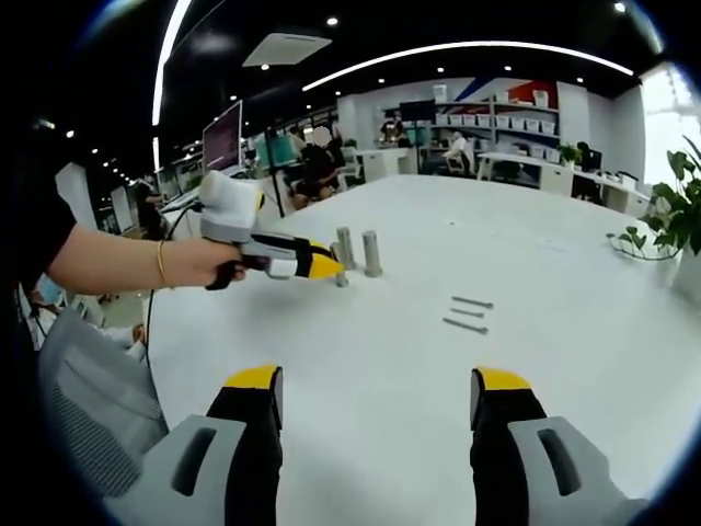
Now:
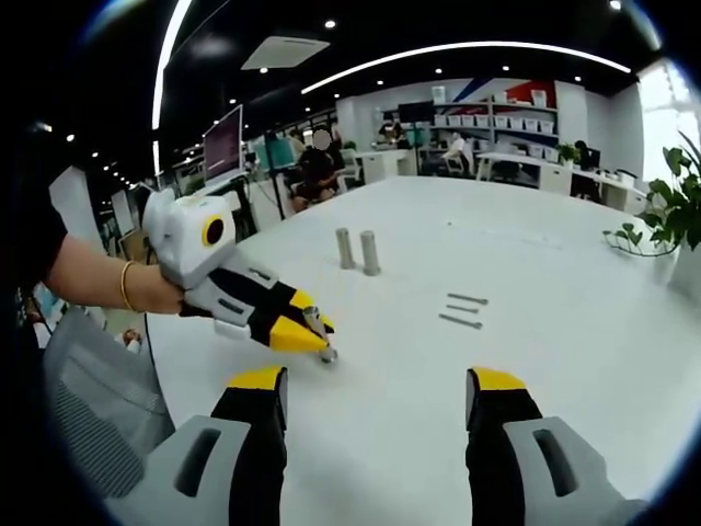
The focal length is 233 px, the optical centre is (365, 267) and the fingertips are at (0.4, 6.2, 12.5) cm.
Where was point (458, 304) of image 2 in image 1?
[463, 307]
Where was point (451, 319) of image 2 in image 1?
[455, 323]
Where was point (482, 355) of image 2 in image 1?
[487, 360]
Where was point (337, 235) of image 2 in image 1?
[338, 234]
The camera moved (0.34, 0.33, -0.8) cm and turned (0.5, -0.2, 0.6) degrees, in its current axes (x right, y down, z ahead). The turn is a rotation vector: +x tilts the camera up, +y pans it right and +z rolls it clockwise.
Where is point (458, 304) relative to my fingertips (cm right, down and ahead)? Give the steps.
Same point in image 1: (463, 307)
Lens distortion: small
With the camera's turn undone = (463, 307) rotated by (-0.5, 0.2, -0.6) degrees = (465, 308)
Parallax in x = 465 − 458 = 7 px, too small to triangulate
Depth by eye ≈ 26.6 cm
Right of the camera ≈ 11.4 cm
Down from the camera ≈ 4.4 cm
From the fingertips = (right, down, depth) − fingertips = (11.4, 4.4, 26.6) − (0.4, 6.2, 12.5) = (11.0, -1.8, 14.1) cm
Between the fingers? no
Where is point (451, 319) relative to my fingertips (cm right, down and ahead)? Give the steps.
Same point in image 1: (455, 323)
Lens distortion: small
With the camera's turn undone = (455, 323) rotated by (-0.5, 0.2, -0.6) degrees = (457, 324)
Parallax in x = 457 − 451 = 6 px, too small to triangulate
Depth by eye ≈ 24.7 cm
Right of the camera ≈ 9.8 cm
Down from the camera ≈ 5.8 cm
From the fingertips = (right, down, depth) − fingertips = (9.8, 5.8, 24.7) − (0.4, 6.2, 12.5) = (9.4, -0.4, 12.2) cm
Between the fingers? no
